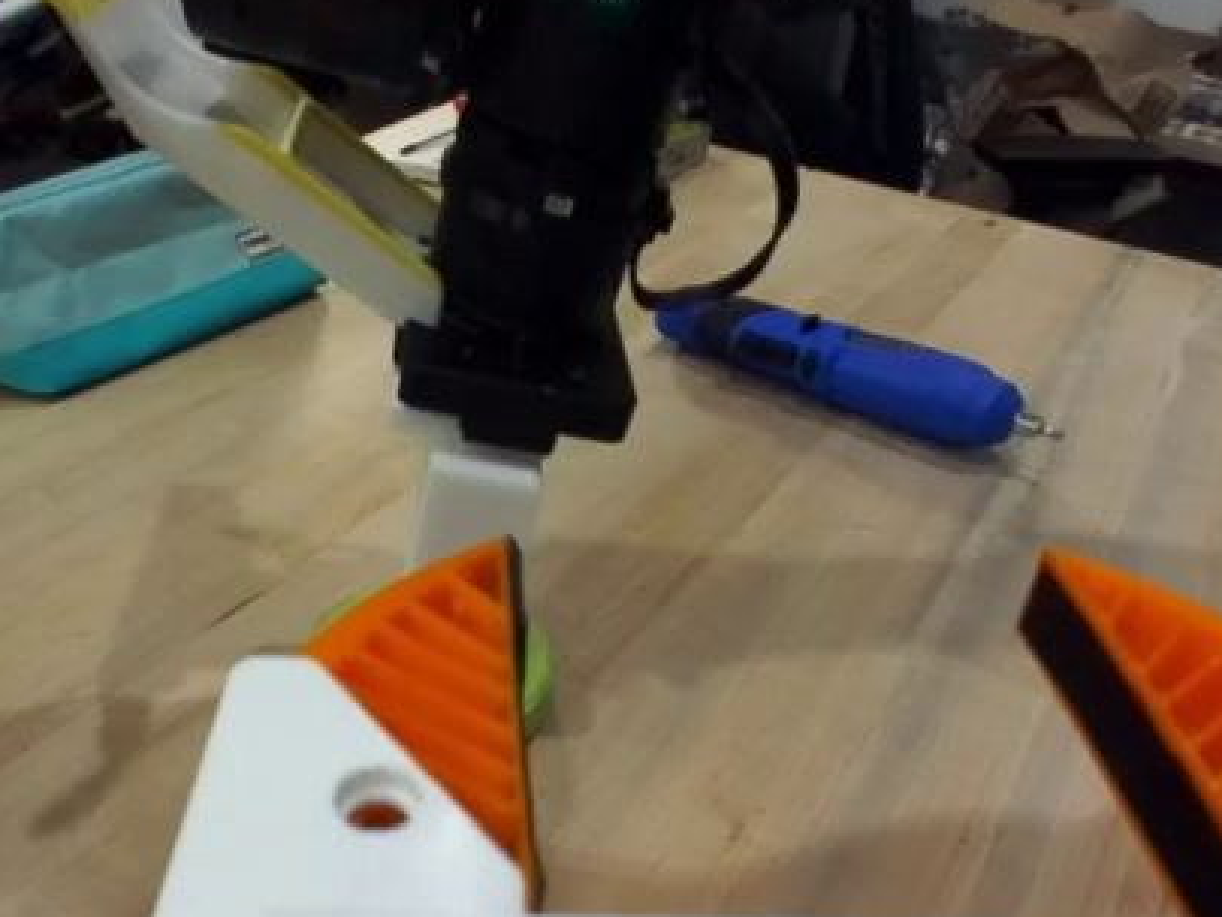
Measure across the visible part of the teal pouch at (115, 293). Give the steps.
Physical size ≈ 10.2 cm
Endpoints: (67, 173), (144, 363)
Size in the image = √((144 - 67)² + (363 - 173)²) = 205 px
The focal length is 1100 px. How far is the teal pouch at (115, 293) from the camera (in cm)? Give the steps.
Depth = focal length × physical size / size in the image = 1100 × 10.2 / 205 = 54.7 cm
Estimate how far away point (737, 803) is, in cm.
37.3
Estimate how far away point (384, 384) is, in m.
0.60
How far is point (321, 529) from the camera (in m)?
0.49
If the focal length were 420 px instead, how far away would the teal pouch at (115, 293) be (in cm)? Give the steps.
Depth = focal length × physical size / size in the image = 420 × 10.2 / 205 = 20.9 cm
